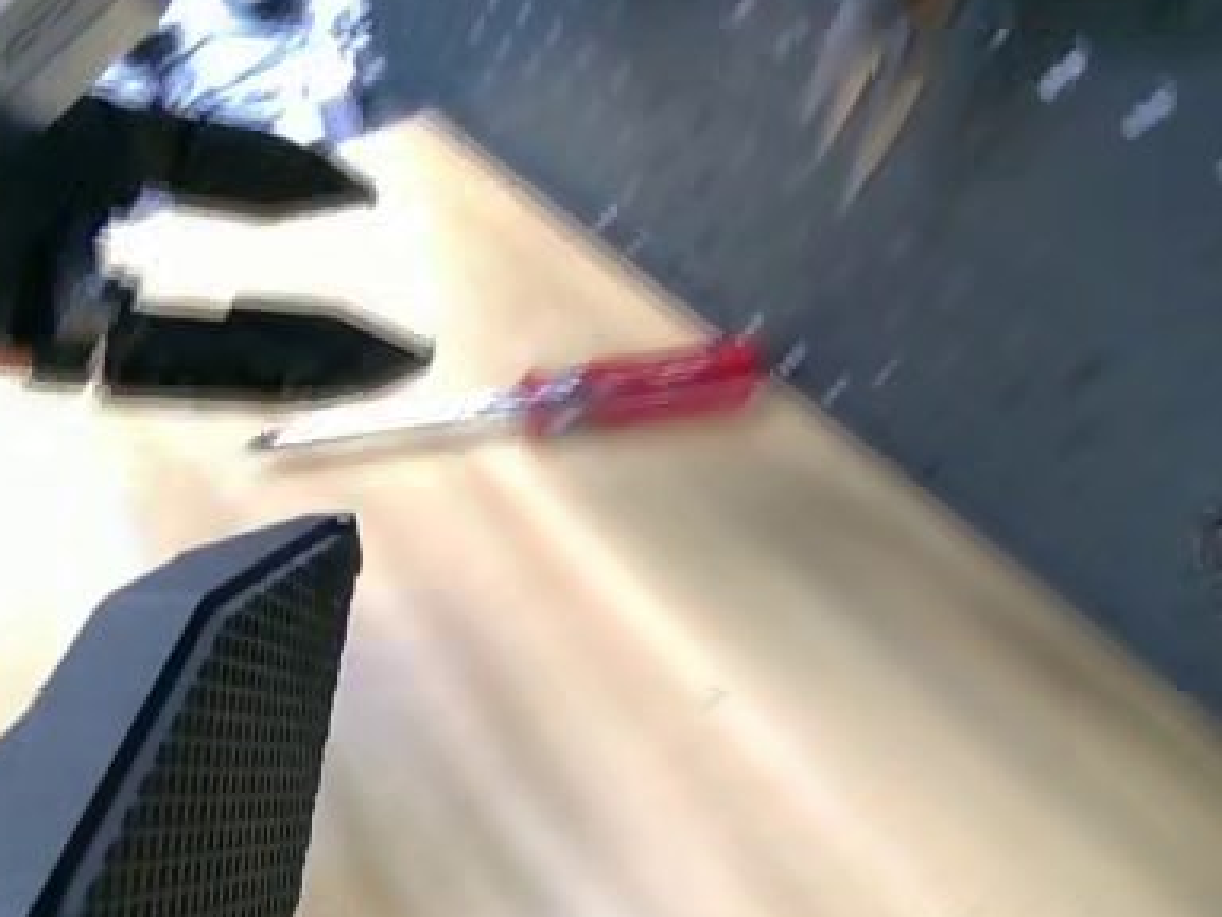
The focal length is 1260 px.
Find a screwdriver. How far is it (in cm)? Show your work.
Pixel: (692, 380)
Opposite edges: (263, 450), (766, 369)
Size in pixels = sqrt((766 - 263)**2 + (450 - 369)**2) = 509 px
Real size ~ 18.2 cm
Depth = focal length * real size / size in pixels = 1260 * 18.2 / 509 = 45.1 cm
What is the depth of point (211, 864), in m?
0.073
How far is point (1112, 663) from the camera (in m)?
0.352
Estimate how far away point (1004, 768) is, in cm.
33.3
